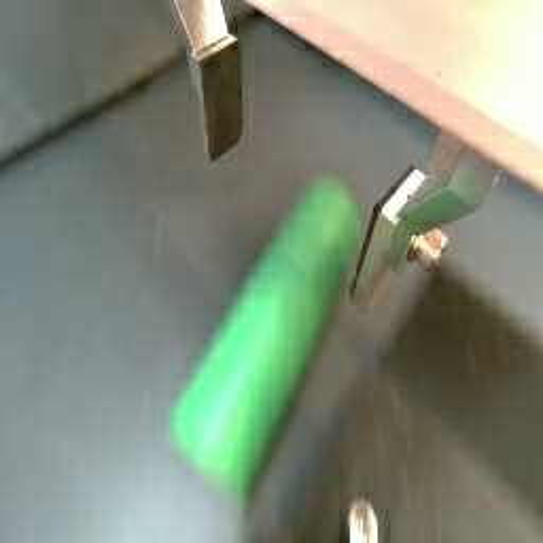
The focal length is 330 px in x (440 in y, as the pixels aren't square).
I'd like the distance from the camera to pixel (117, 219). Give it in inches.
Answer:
7.0 inches
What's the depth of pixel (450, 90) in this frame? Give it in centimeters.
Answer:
6.0 centimeters
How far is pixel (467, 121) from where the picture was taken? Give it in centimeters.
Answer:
6.1 centimeters
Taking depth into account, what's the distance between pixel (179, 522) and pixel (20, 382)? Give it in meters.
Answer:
0.081 meters
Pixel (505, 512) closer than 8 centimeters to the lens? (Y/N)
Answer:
N
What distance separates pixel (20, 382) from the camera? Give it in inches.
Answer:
5.4 inches
